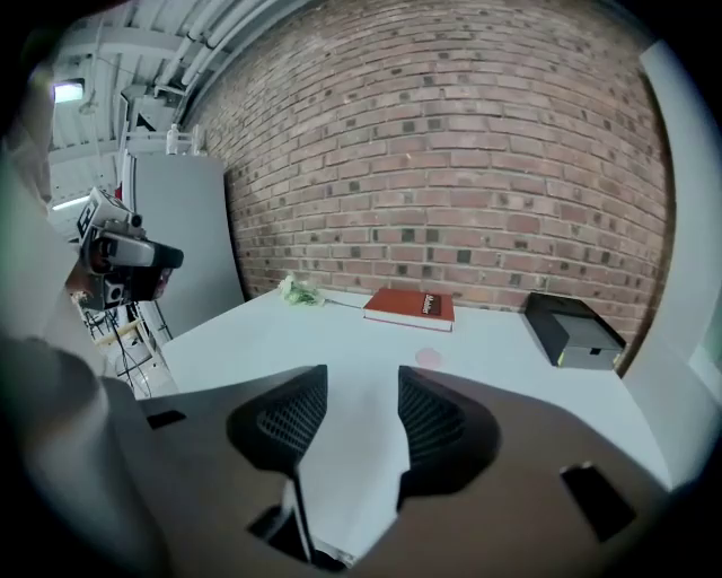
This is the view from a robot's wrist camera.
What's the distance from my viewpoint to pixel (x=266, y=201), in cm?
72.7 centimetres.
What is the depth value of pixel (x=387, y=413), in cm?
22.7 centimetres.
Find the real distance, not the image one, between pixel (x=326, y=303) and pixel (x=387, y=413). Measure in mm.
446 millimetres.
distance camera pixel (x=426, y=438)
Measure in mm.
63 millimetres.
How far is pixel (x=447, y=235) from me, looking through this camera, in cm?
48.1 centimetres.
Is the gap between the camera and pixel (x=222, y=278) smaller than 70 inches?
Yes.
